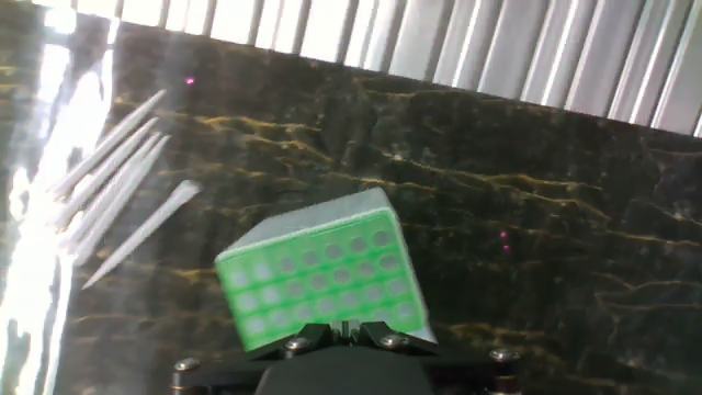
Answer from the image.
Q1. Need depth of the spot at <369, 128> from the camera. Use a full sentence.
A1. Looking through the camera, the spot at <369, 128> is about 460 mm away.

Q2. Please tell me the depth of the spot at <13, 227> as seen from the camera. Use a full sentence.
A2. Relative to the camera, the spot at <13, 227> sits at a depth of 475 mm.

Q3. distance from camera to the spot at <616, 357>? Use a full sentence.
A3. The picture puts the spot at <616, 357> at a depth of 510 mm.

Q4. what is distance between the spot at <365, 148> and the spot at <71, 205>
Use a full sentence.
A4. The estimated distance from the spot at <71, 205> to the spot at <365, 148> is 283 mm.

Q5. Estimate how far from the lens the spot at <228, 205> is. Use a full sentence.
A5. The spot at <228, 205> has a depth from the camera of 473 mm.

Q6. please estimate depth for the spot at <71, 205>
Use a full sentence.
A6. In this image, the depth of the spot at <71, 205> is roughly 471 mm.

